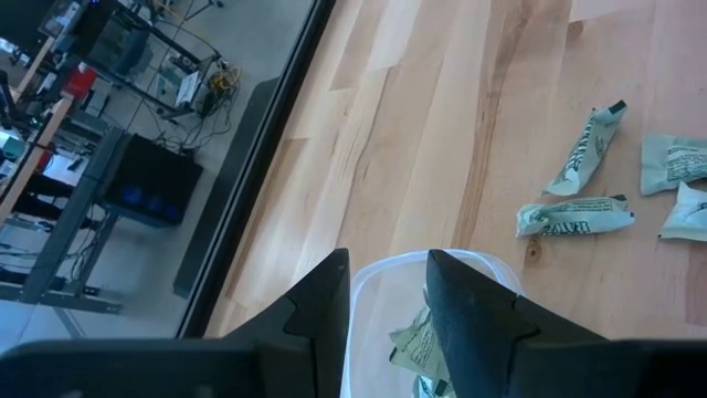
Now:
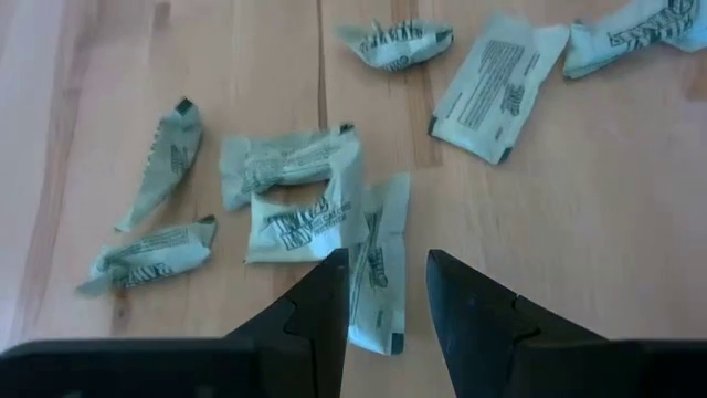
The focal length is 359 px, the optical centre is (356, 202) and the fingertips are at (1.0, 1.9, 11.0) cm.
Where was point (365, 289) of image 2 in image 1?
out of view
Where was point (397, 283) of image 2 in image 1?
out of view
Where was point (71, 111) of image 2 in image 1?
[493, 107]
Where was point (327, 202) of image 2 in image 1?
out of view
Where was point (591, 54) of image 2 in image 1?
out of view
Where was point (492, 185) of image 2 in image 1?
out of view
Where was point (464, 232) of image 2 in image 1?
out of view
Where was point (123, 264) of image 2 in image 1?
[549, 217]
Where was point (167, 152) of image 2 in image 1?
[594, 141]
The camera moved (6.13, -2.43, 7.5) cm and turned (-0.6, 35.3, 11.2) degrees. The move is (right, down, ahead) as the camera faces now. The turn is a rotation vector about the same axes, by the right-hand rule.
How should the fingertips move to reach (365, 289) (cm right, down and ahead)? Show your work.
Same point in image 1: out of view, so can't triangulate
Depth by eye: about 11.6 cm
Right of the camera = (x - centre x) * depth / focal length = (365 - 356) * 11.6 / 359 = 0.3 cm
Down from the camera = (y - centre y) * depth / focal length = (289 - 202) * 11.6 / 359 = 2.8 cm
From the fingertips = (right, down, depth) - fingertips = (0.3, 2.8, 11.6) - (1.0, 1.9, 11.0) = (-0.7, 0.9, 0.6) cm
Between the fingers? maybe
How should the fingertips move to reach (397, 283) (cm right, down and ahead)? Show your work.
Same point in image 1: out of view, so can't triangulate
Depth by eye: about 11.8 cm
Right of the camera = (x - centre x) * depth / focal length = (397 - 356) * 11.8 / 359 = 1.3 cm
Down from the camera = (y - centre y) * depth / focal length = (283 - 202) * 11.8 / 359 = 2.7 cm
From the fingertips = (right, down, depth) - fingertips = (1.3, 2.7, 11.8) - (1.0, 1.9, 11.0) = (0.3, 0.8, 0.8) cm
Between the fingers? maybe
